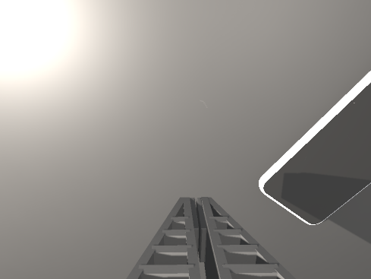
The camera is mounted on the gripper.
estimated depth of the phone at pixel (352, 140) = 19.5 cm.
sensor-to-point at (14, 113) distance = 18.3 cm.
the point at (340, 75) depth = 18.4 cm.
which farther the point at (51, 122) or the point at (233, 210) = The point at (233, 210).
distance the phone at pixel (352, 140) to the point at (51, 122) = 22.4 cm.
